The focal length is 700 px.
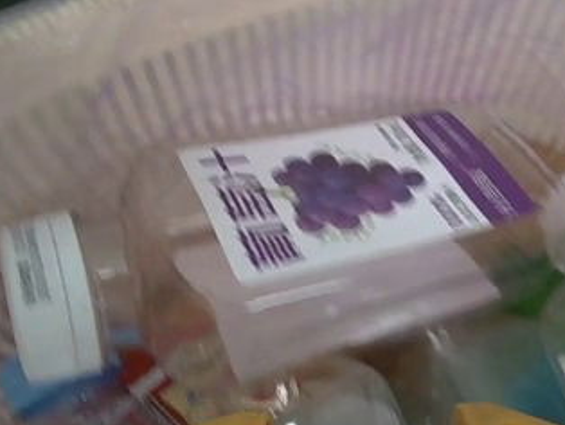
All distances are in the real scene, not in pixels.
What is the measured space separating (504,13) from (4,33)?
13.7 centimetres

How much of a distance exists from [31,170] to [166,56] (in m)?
0.045

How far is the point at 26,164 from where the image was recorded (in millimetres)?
183

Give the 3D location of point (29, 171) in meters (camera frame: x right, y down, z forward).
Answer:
(-0.064, -0.011, 0.185)

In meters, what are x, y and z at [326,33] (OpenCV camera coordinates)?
(0.013, -0.051, 0.199)

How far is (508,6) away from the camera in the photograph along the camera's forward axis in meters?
0.201

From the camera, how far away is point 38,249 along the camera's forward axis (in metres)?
0.190

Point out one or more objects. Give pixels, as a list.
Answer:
- plastic bottles [324, 294]
- purple grape label [351, 195]

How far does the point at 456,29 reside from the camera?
20.6cm

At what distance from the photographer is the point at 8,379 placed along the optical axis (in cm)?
20.6

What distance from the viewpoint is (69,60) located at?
0.559ft

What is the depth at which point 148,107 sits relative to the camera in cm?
19.2

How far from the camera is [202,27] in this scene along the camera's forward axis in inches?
7.15

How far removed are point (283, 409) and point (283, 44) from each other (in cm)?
10.2
